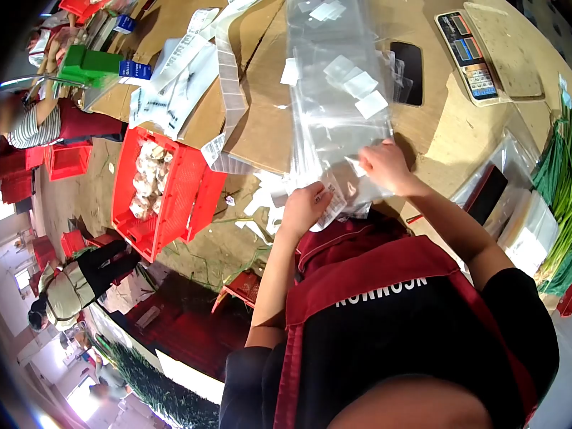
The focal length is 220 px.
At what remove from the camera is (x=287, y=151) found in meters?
0.497

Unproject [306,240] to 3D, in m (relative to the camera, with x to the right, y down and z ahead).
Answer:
(0.049, 0.061, 0.516)

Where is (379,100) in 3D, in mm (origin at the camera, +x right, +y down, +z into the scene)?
(185, -236, 376)

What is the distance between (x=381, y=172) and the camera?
382 mm

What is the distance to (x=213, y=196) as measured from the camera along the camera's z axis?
144.3cm

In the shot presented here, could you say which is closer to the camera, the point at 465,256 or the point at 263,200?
the point at 465,256

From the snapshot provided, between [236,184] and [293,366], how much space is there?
140.9cm

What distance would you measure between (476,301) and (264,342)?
30.3 centimetres

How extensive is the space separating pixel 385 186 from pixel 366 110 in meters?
0.161

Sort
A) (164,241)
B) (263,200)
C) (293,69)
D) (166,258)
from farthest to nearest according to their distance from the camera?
(166,258) > (263,200) > (164,241) > (293,69)

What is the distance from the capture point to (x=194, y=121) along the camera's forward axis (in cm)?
51.9

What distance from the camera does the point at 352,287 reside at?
0.739 feet

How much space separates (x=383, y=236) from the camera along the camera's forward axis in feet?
1.386

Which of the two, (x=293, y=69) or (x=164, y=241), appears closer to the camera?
(x=293, y=69)

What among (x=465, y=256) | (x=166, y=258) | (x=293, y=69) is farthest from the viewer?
(x=166, y=258)

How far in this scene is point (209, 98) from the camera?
49.5 centimetres

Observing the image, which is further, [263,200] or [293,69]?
[263,200]

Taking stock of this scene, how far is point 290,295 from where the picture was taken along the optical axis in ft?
1.023

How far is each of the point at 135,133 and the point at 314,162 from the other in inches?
38.85

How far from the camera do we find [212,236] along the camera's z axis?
165.9cm

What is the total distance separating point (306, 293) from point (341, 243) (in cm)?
19.7

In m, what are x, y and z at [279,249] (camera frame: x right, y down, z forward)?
(-0.012, 0.062, 0.385)

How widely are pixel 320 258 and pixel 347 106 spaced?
0.332 m
